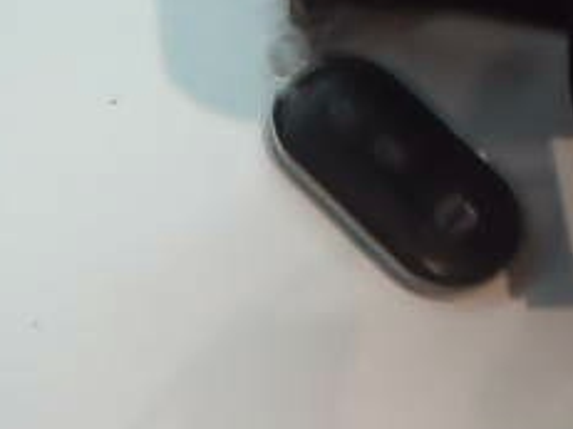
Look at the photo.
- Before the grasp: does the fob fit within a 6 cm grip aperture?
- yes
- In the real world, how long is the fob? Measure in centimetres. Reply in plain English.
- close to 6.7 cm
